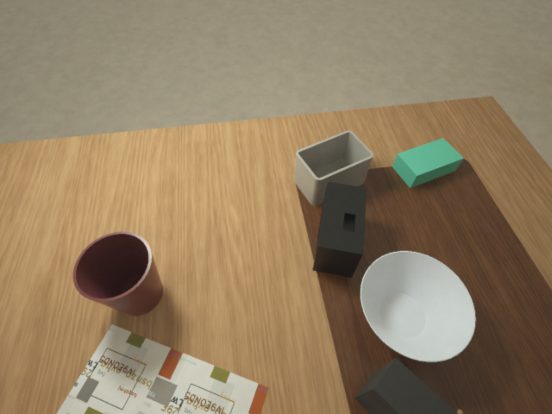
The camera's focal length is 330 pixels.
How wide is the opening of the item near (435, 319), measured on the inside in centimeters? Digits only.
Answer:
12.5
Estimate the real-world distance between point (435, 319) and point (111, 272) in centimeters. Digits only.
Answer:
40.5
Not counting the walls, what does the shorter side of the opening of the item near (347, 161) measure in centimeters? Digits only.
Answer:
5.7
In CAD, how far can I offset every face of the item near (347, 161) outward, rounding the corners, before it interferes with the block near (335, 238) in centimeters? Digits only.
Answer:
1.1
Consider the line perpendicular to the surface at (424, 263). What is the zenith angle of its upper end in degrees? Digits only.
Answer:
58
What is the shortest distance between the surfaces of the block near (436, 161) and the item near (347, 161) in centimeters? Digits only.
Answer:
6.1
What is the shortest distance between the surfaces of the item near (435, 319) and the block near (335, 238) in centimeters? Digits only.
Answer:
1.3
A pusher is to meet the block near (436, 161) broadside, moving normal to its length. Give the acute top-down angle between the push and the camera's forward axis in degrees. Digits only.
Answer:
24
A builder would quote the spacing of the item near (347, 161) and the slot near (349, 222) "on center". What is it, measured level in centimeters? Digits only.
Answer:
12.4
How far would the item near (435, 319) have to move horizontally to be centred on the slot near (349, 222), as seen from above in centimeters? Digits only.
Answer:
11.7
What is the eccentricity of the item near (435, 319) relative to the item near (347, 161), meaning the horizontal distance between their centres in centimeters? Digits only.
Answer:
23.1
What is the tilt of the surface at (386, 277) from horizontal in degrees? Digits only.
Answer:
55
